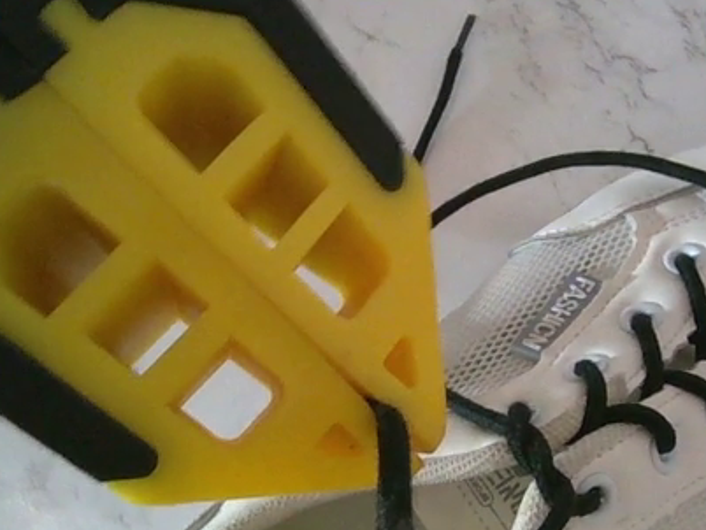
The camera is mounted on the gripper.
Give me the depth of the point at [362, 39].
around 25.9 centimetres

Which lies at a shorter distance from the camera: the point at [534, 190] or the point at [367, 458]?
the point at [367, 458]

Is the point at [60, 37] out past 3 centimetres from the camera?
yes

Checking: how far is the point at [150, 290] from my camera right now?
around 7.4 centimetres

